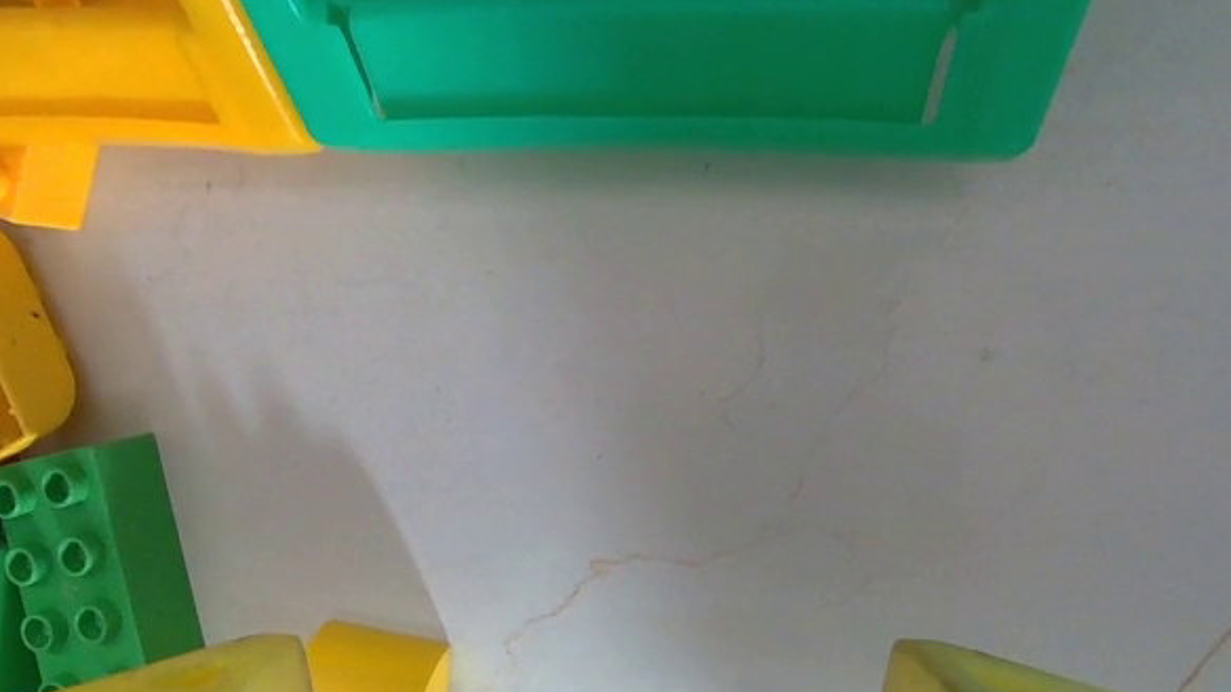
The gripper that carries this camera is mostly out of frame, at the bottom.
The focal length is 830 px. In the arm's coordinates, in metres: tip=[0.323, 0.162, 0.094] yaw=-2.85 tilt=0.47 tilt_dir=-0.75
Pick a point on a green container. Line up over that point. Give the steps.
Green container: pixel (850, 13)
Spot straight below the gripper: (692, 520)
Gap right in the picture ≈ 0.027 m
Gap up in the picture ≈ 0.084 m
Picture right, in the arm's axes = (cos(yaw), sin(yaw)) = (cos(-2.85), sin(-2.85)) = (-0.958, -0.287)
Picture up, in the arm's axes = (-sin(yaw), cos(yaw)) = (0.287, -0.958)
Move = gap right * picture right + gap up * picture up = 0.027 * (-0.958, -0.287) + 0.084 * (0.287, -0.958) = (-0.002, -0.088) m
Goal = tip + move = (0.323, 0.162) + (-0.002, -0.088) = (0.321, 0.074) m
Distance to move = sqrt((-0.002)^2 + (-0.088)^2) = 0.088 m
Lined up already (within 0.02 m)? 0.088 >= 0.02, so no
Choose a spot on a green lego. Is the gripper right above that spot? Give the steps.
Green lego: pixel (95, 566)
Spot straight below the gripper: (692, 520)
Gap right in the picture ≈ -0.133 m
Gap up in the picture ≈ -0.015 m
Picture right, in the arm's axes = (cos(yaw), sin(yaw)) = (cos(-2.85), sin(-2.85)) = (-0.958, -0.287)
Picture up, in the arm's axes = (-sin(yaw), cos(yaw)) = (0.287, -0.958)
Move = gap right * picture right + gap up * picture up = -0.133 * (-0.958, -0.287) + (-0.015) * (0.287, -0.958) = (0.123, 0.053) m
Goal = tip + move = (0.323, 0.162) + (0.123, 0.053) = (0.446, 0.215) m
Distance to move = sqrt(0.123^2 + 0.053^2) = 0.134 m
Lined up (within 0.02 m)? 0.134 >= 0.02, so no
